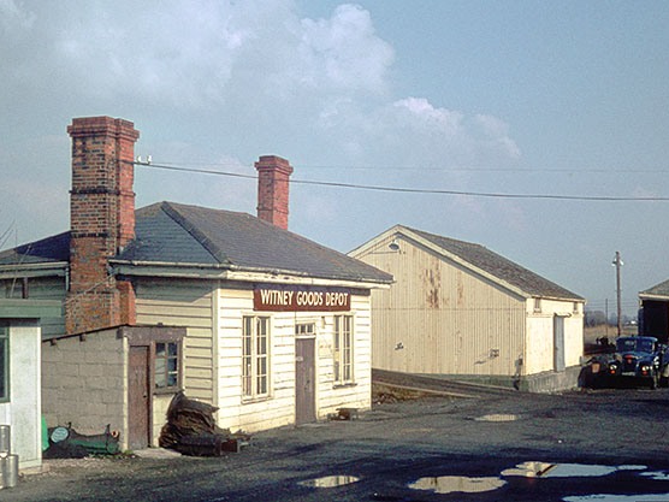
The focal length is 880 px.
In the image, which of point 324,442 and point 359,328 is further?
point 359,328

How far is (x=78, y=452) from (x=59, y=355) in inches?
79.8

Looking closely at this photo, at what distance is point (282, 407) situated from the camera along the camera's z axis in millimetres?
21498

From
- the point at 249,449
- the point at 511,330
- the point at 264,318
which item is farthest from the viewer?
the point at 511,330

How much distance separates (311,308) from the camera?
22804 millimetres

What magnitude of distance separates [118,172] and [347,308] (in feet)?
26.0

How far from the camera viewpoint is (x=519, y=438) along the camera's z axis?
19087mm

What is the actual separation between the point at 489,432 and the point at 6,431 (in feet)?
35.5

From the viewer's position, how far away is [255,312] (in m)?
20.5

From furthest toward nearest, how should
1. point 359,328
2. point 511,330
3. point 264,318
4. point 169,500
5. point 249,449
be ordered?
point 511,330 > point 359,328 > point 264,318 > point 249,449 > point 169,500

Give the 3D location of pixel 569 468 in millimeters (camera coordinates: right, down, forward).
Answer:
(3979, 3684, 14822)

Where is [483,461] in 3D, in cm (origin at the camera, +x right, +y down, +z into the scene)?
(269, 381, 1587)

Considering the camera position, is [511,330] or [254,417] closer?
[254,417]

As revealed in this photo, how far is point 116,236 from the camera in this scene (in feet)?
64.5

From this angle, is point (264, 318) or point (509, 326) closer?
point (264, 318)

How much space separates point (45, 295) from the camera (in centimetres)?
2044

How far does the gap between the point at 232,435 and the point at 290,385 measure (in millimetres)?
4286

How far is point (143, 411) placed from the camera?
1754 centimetres

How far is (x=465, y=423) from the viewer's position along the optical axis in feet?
73.3

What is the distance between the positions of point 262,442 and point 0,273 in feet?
24.6

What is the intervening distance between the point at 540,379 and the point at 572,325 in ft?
24.3

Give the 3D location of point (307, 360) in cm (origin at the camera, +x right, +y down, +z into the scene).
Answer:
(-70, 284, 2279)

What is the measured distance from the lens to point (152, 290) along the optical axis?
64.5 ft
